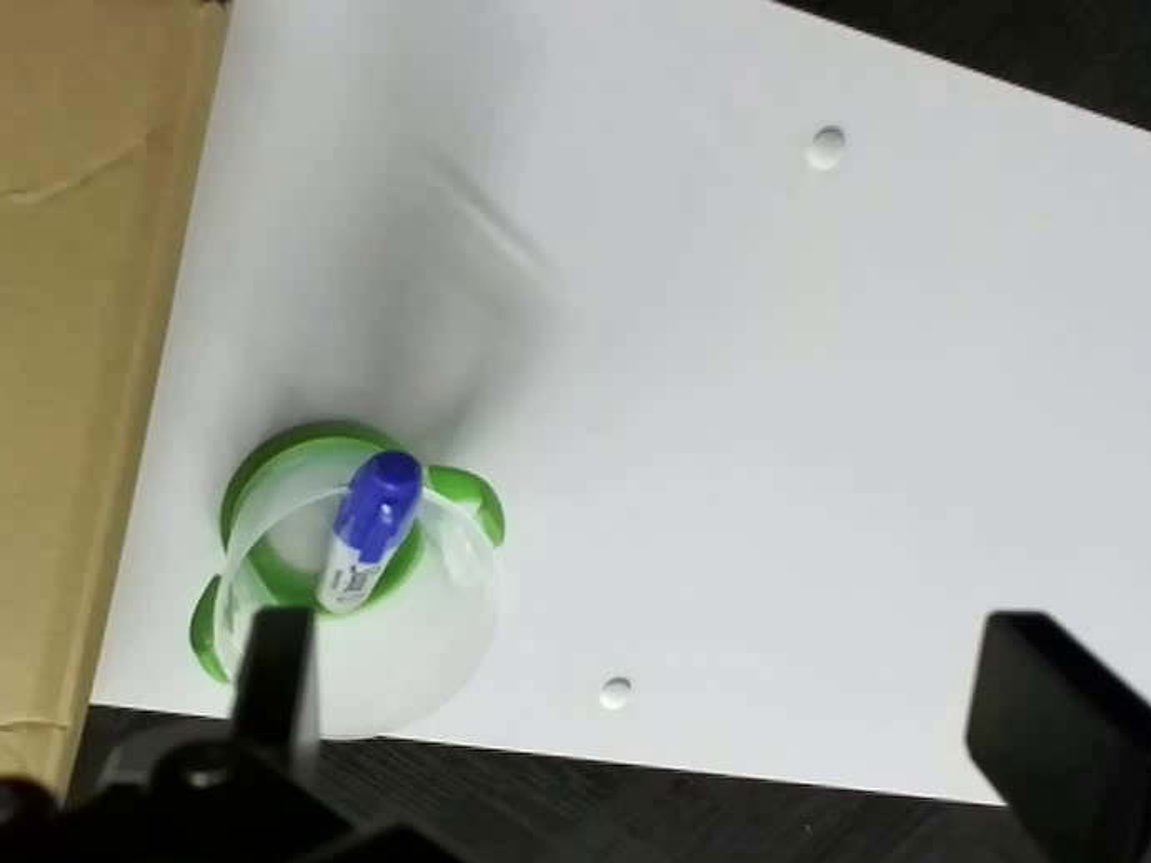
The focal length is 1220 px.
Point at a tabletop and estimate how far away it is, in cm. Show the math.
Pixel: (845, 419)
Edge pixels: (734, 775), (851, 31)
Size in pixels = √((851 − 734)² + (775 − 31)²) = 753 px
Actual size ≈ 30.4 cm
Depth = focal length × actual size / size in pixels = 1220 × 30.4 / 753 = 49.3 cm
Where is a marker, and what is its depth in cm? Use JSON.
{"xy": [368, 535], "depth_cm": 34.4}
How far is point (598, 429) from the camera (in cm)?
45.2
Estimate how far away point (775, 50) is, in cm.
40.6
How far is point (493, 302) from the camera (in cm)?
42.2
